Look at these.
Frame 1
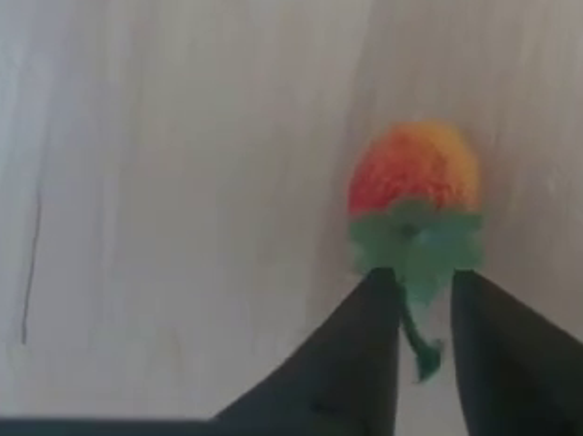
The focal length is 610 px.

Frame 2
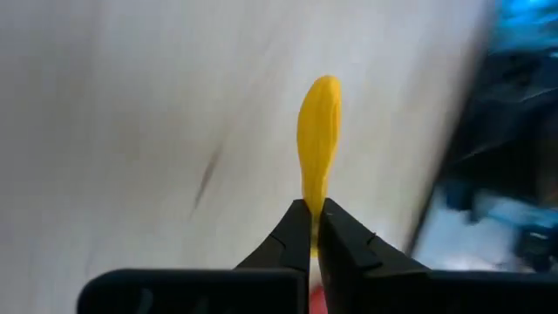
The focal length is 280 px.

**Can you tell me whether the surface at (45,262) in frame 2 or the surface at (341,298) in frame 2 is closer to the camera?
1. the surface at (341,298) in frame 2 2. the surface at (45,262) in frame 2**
1

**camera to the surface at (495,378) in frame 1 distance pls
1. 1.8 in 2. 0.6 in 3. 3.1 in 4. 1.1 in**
3

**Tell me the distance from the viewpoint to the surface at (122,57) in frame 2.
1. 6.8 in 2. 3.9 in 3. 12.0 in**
2

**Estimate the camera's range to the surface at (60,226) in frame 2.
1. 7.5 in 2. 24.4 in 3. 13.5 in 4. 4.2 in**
4

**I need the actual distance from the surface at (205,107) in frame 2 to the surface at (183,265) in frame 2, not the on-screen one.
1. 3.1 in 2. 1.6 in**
1

